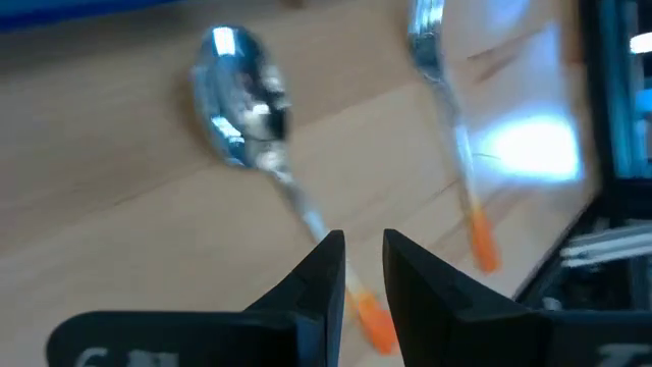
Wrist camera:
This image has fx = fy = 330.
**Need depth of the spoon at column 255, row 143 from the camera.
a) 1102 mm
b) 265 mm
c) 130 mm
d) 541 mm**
c

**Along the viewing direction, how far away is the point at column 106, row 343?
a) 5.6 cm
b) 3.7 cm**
b

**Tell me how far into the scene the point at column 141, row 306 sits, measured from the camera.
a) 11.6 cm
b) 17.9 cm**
a

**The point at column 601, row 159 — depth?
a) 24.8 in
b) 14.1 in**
b

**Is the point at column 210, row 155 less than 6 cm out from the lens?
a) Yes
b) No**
b

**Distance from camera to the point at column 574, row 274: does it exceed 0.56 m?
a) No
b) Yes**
a

